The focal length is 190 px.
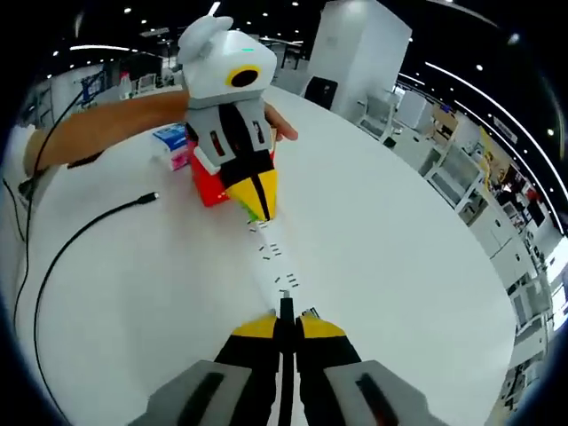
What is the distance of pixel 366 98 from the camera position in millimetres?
1751

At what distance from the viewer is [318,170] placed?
0.351 metres

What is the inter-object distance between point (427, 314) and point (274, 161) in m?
0.368

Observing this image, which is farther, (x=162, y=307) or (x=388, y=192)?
(x=388, y=192)

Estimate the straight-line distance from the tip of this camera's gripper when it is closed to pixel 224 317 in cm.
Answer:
8.2

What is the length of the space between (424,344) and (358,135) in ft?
2.146

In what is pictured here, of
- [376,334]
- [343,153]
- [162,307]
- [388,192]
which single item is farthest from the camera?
[343,153]

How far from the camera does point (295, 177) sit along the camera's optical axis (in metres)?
0.321

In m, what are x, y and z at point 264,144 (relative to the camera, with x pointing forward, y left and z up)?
(0.171, 0.021, 0.078)

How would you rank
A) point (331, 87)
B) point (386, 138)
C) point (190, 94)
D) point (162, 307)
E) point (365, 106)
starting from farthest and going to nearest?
point (331, 87) → point (365, 106) → point (386, 138) → point (162, 307) → point (190, 94)

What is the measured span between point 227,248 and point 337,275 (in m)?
0.131

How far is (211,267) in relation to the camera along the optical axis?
7.32 inches

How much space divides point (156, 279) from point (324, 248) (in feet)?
0.661

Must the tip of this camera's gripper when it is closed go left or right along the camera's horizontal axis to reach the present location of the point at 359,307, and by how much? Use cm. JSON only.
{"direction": "right", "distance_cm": 7.2}

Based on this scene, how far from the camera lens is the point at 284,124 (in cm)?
20.8

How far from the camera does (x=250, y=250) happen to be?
0.210 metres

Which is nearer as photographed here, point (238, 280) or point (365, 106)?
point (238, 280)

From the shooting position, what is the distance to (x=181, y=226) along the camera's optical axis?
8.30 inches

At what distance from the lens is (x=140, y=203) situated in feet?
0.714

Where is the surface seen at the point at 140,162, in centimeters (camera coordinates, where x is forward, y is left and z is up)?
(28.4, 29.7, 12.5)

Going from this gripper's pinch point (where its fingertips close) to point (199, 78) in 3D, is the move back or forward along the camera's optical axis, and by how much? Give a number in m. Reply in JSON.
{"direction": "back", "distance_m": 0.032}

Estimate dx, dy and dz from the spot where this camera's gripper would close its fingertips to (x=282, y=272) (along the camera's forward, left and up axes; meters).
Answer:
(0.072, 0.015, 0.003)

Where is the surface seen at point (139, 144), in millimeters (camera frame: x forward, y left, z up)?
(332, 366, 200)

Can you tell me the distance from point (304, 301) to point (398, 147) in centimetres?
194.2

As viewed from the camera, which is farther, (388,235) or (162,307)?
(388,235)

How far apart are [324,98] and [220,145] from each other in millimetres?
2602

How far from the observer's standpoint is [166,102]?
165 millimetres
